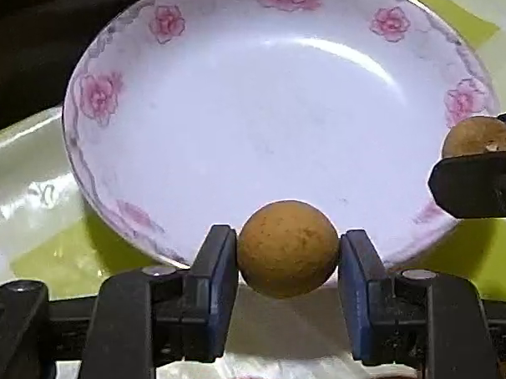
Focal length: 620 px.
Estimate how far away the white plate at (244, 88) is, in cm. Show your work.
Real span ≈ 17.5 cm
Edges: (63, 114), (470, 114)
Span in pixels = 470 - 63 = 407 px
Distance = focal length * real span / span in pixels = 620 * 17.5 / 407 = 26.7 cm
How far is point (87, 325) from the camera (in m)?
0.094
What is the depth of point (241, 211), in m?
0.248
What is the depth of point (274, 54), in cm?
31.1
